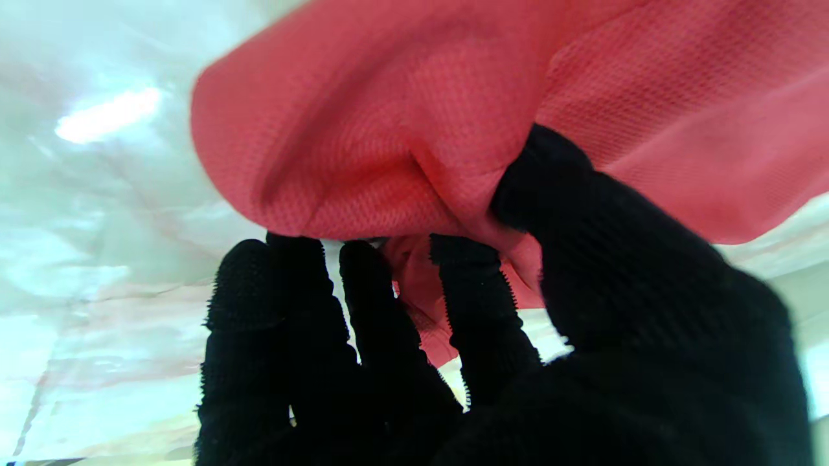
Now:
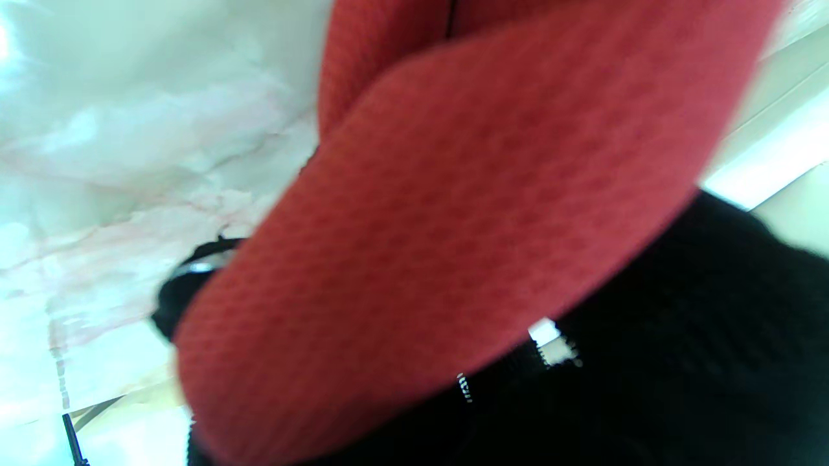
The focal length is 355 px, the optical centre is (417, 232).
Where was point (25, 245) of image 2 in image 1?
[121, 285]
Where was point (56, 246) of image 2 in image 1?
[141, 292]
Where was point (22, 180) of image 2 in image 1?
[156, 235]
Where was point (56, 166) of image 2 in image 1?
[186, 230]
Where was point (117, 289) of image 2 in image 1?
[158, 343]
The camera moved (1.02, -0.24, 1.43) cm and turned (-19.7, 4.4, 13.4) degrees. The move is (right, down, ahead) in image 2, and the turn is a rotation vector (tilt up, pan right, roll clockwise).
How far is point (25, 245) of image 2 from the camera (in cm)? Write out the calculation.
Same point in image 1: (121, 285)
Lens distortion: too large to triangulate
Estimated depth: about 12.4 cm
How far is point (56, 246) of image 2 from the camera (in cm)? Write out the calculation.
Same point in image 1: (141, 292)
Lens distortion: small
Corrected for the turn = (141, 292) rotated by (19.7, -4.4, -13.4) degrees = (112, 238)
Disparity in x = 112 - 56 = 56 px
Pixels from centre = 112 - 417 = -305 px
Depth = (focal length * move right - pixels from centre * move ahead) / disparity = (355 * 1.02 - (-305) * 1.43) / 56 = (362.1 - (-436.15)) / 56 = 798.25 / 56 = 14.3 cm
